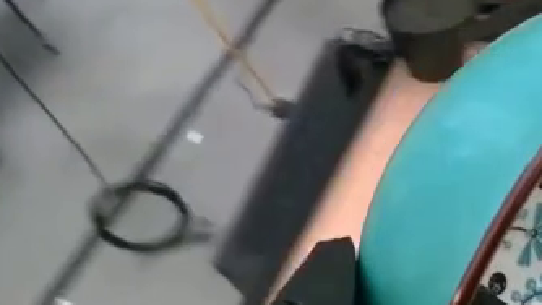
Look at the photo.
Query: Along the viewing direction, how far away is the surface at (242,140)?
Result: The z-distance from the camera to the surface at (242,140) is 1.92 metres.
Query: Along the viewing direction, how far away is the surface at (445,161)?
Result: The z-distance from the camera to the surface at (445,161) is 0.08 metres.
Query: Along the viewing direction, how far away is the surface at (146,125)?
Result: The z-distance from the camera to the surface at (146,125) is 2.13 metres.
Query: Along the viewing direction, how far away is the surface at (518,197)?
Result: The z-distance from the camera to the surface at (518,197) is 0.06 metres.
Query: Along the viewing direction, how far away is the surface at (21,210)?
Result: The z-distance from the camera to the surface at (21,210) is 2.06 metres.
